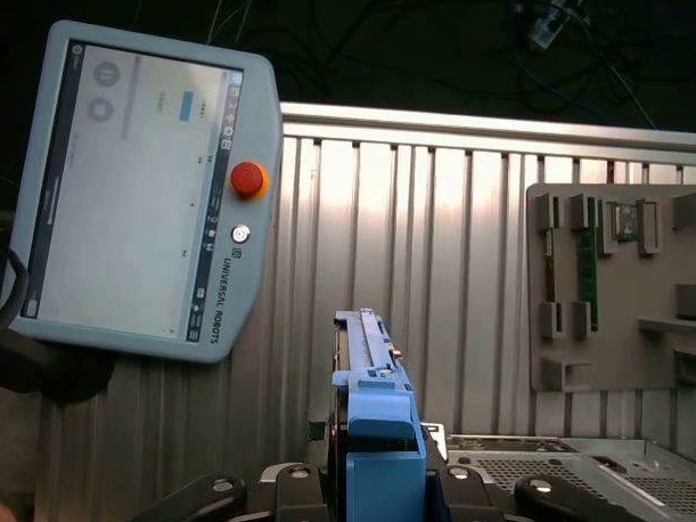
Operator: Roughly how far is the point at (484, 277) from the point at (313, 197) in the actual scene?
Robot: 7.7 inches
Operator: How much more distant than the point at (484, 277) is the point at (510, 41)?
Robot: 34.6 inches
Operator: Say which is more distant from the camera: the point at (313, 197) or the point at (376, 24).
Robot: The point at (376, 24)
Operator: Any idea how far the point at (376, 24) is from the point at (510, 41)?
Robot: 16.0 inches
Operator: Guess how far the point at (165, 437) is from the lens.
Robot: 17.3 inches
